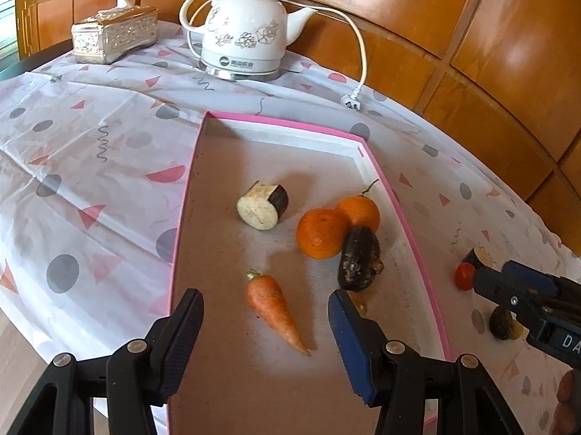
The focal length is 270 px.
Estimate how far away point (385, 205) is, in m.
0.24
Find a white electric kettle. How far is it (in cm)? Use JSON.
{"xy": [245, 38], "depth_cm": 33.8}
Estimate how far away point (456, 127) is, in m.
0.42
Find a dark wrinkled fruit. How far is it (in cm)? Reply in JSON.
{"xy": [359, 258], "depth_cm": 17.1}
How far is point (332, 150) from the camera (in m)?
0.30
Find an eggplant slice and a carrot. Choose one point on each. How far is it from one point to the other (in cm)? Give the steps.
Eggplant slice: pixel (263, 205), depth ≈ 19.2 cm
Carrot: pixel (271, 308), depth ≈ 15.5 cm
Offset across the image ≈ 6.4 cm
Depth offset = 19.2 - 15.5 = 3.7 cm
Straight-line distance = sqrt(offset across the image^2 + depth offset^2) = sqrt(6.4^2 + 3.7^2) = 7.4 cm
